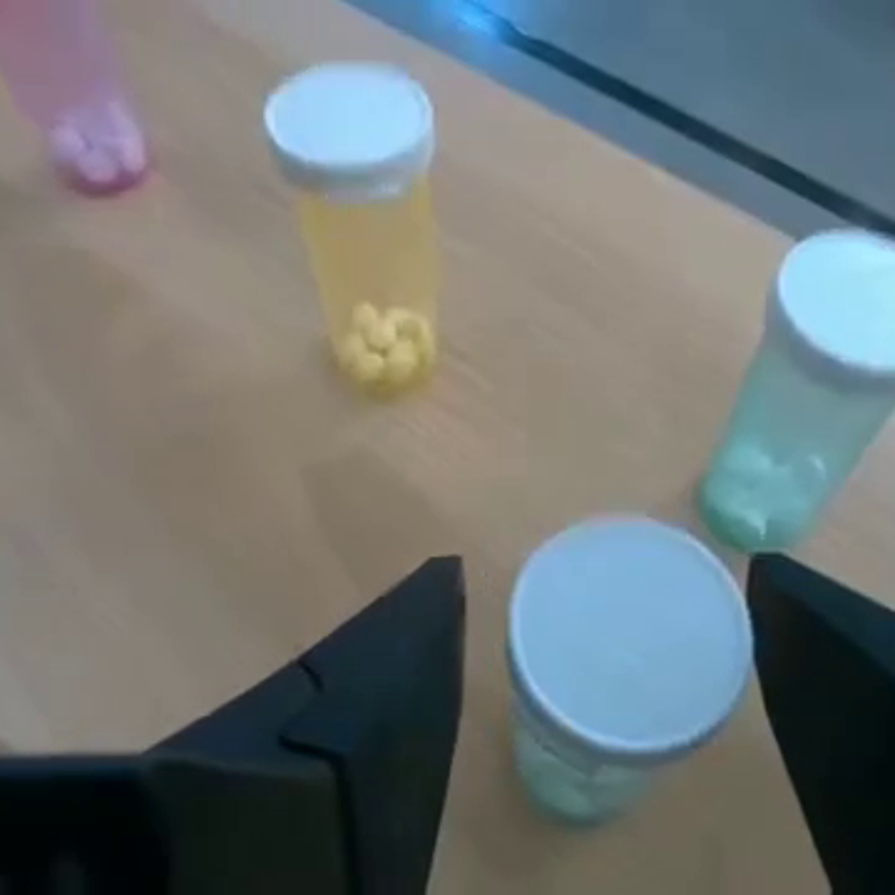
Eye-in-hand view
Suppose this photo were printed on window glass so it reads correctly from indoors. Seen from outdoors, is the yellow bottle at pixel x=346, y=115 to the right or left of the white cap at pixel x=630, y=645?
right

Suppose a detector swapped the horizontal pixel positions of the white cap at pixel x=630, y=645 and the yellow bottle at pixel x=346, y=115, with x growing rightward. Would the x-value it gives the yellow bottle at pixel x=346, y=115 be too large or too small?
too large

